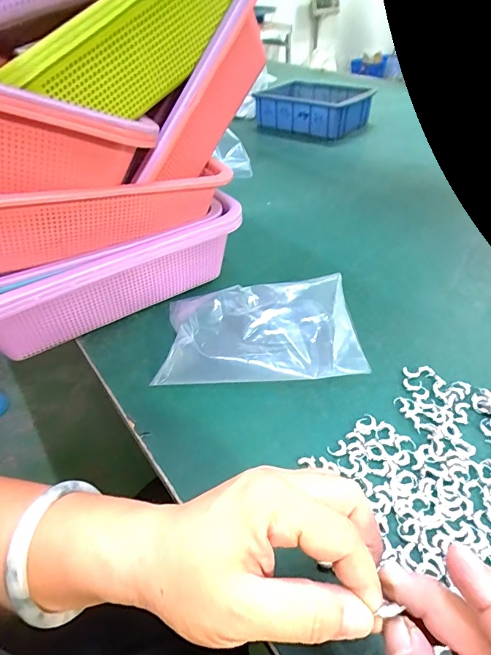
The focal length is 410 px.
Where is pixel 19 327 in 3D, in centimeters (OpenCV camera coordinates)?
(-19.9, 0.0, 36.0)

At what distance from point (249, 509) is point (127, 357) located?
266mm

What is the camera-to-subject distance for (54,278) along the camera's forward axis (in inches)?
13.72

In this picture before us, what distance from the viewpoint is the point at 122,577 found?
0.180 m

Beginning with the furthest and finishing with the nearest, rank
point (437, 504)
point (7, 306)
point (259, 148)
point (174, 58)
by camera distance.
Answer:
point (259, 148) → point (174, 58) → point (7, 306) → point (437, 504)

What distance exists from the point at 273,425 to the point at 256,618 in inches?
7.14

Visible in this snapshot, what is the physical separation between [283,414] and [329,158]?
2.113 feet

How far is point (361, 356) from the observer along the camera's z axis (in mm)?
366

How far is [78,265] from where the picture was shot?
0.364 m

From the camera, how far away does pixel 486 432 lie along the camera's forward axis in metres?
0.321

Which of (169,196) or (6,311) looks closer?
(6,311)

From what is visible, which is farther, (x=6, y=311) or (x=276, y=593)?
(x=6, y=311)

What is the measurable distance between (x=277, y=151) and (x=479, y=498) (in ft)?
2.594

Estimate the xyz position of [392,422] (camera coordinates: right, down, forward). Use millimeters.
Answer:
(120, 77, 333)

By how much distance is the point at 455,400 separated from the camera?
0.344 metres

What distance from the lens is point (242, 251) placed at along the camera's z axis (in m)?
0.543

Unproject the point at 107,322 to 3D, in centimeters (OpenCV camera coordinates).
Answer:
(-14.8, -0.5, 43.8)

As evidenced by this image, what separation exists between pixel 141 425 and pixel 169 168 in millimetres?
240

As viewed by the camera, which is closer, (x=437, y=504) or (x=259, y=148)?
(x=437, y=504)

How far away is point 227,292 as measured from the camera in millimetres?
447

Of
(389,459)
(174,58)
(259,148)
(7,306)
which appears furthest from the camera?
(259,148)

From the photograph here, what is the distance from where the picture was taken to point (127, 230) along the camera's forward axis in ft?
1.284

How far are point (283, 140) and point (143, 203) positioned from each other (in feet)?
2.193
